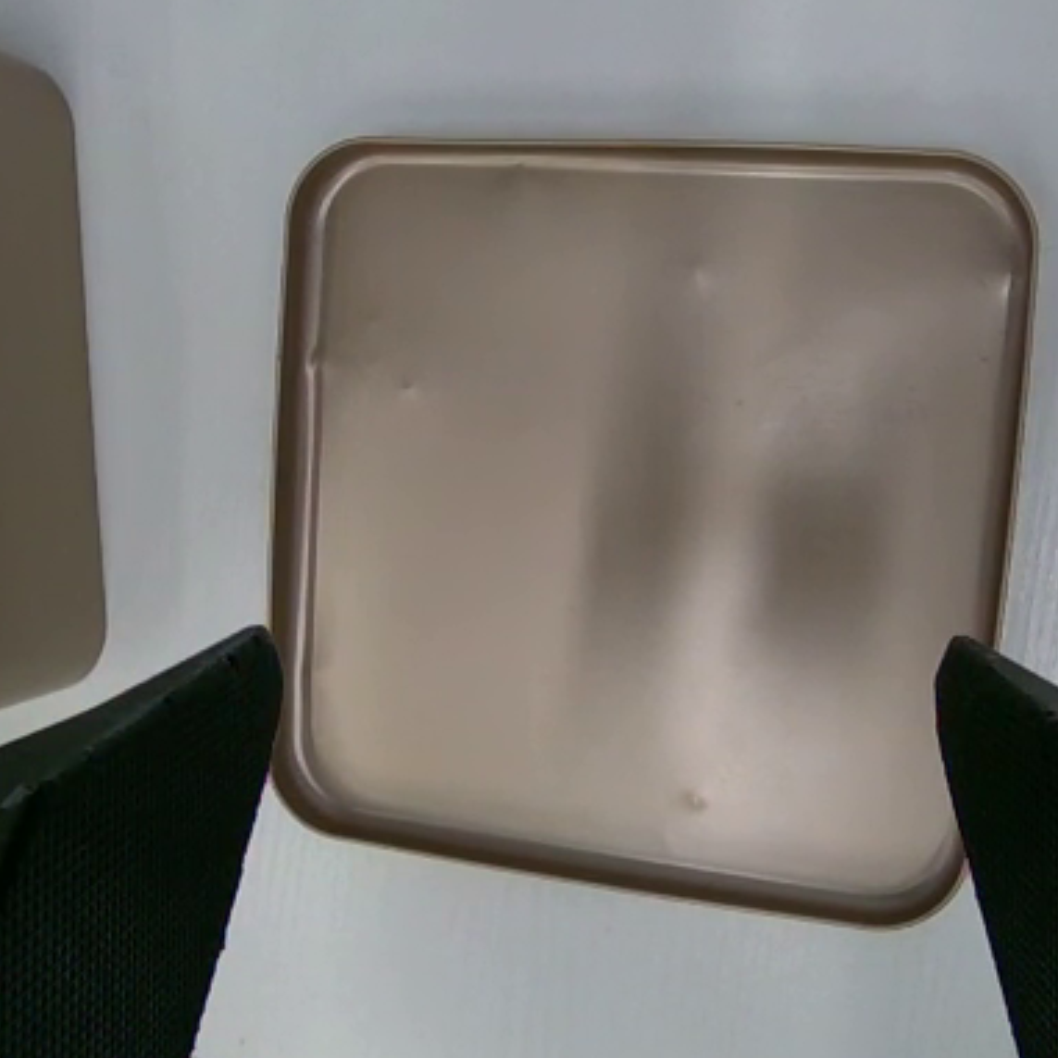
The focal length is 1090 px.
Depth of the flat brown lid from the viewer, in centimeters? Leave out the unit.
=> 28
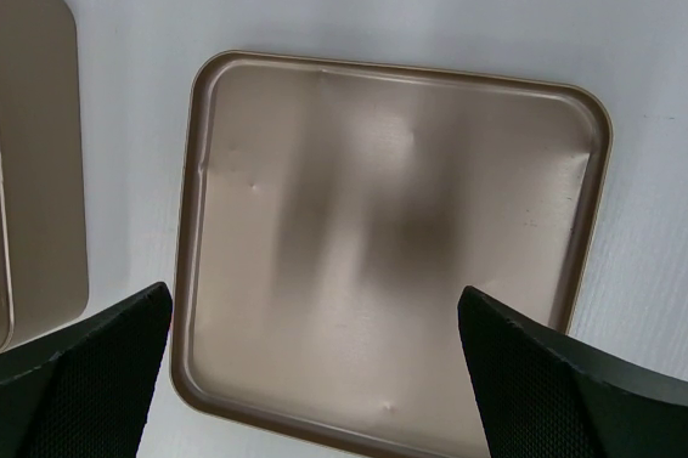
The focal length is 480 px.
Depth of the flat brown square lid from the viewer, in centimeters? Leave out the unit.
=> 22
